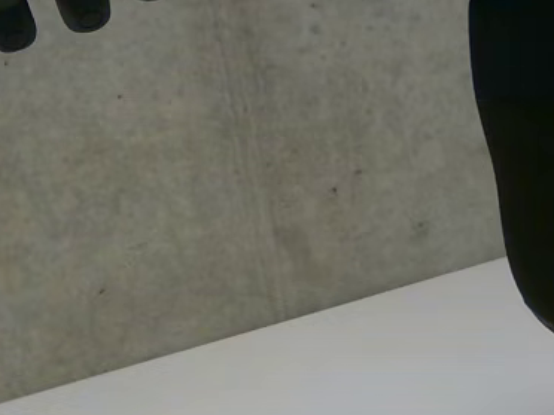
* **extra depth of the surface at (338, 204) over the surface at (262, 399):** 18.5 centimeters
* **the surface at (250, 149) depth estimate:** 71.5 centimeters
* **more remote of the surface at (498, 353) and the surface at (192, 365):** the surface at (192, 365)
